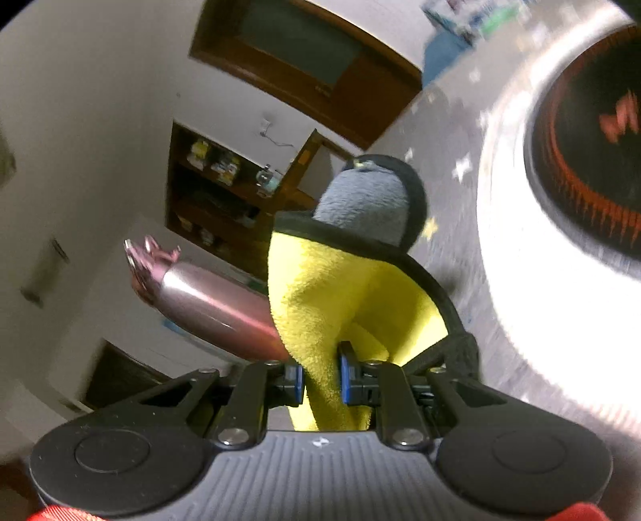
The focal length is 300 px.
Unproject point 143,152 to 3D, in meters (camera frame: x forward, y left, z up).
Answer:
(3.567, 2.598, 1.959)

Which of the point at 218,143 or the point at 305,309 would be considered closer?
the point at 305,309

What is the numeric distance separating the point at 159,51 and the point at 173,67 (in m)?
0.28

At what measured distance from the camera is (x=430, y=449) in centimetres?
5.4

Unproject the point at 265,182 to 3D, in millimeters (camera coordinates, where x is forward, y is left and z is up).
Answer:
(2855, 547, 1025)

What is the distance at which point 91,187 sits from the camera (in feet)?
10.14

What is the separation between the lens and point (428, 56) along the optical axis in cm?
131.5

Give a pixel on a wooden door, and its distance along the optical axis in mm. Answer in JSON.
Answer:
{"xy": [313, 64], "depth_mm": 2316}

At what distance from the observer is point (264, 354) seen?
0.29 metres

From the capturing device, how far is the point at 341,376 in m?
0.11

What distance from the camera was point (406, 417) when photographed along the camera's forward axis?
0.211ft

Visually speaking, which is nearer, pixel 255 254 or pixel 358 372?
pixel 358 372

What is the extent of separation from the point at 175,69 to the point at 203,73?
388 mm

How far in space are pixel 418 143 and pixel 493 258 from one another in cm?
35.6

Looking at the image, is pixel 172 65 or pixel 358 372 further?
pixel 172 65

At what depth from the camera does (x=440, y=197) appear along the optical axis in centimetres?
32.9

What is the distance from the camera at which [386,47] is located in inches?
70.62

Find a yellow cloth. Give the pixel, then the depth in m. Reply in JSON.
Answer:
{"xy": [321, 305], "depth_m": 0.124}

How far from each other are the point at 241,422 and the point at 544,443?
0.225 ft
